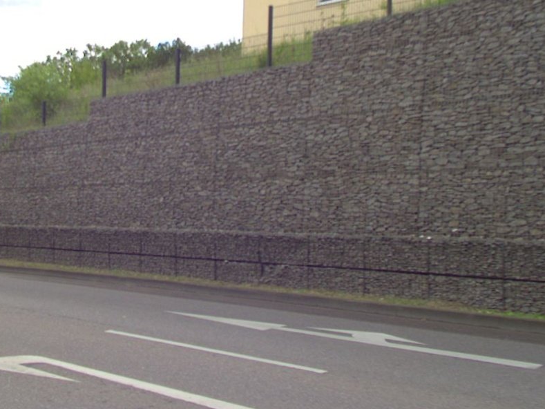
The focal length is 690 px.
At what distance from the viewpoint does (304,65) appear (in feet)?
43.9

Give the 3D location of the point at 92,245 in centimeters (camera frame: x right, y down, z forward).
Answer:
(-393, 88, 1475)

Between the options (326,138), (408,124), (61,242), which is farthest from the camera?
(61,242)

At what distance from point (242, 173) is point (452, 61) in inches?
158

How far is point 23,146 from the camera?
56.1ft

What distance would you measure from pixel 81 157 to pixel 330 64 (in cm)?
658

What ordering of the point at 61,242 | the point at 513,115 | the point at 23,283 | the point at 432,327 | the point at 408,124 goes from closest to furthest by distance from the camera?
the point at 432,327
the point at 513,115
the point at 408,124
the point at 23,283
the point at 61,242

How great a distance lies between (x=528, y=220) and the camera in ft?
32.8

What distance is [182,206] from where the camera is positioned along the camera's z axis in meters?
13.7

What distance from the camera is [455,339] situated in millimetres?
8540

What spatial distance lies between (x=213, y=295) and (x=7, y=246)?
296 inches

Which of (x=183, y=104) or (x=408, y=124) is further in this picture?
(x=183, y=104)

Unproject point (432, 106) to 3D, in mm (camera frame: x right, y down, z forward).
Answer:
(2282, -1419, 10965)

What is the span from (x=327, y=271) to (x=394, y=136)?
7.57 ft

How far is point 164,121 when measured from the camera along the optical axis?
46.6ft

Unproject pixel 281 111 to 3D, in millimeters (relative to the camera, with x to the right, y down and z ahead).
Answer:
(118, -1608, 12561)

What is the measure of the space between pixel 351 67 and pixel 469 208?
3.01m

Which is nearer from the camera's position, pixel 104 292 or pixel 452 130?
pixel 452 130

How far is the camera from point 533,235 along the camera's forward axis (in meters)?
9.95

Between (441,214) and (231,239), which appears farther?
(231,239)

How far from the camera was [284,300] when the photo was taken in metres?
10.9

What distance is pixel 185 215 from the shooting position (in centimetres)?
1358

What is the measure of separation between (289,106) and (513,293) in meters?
4.74
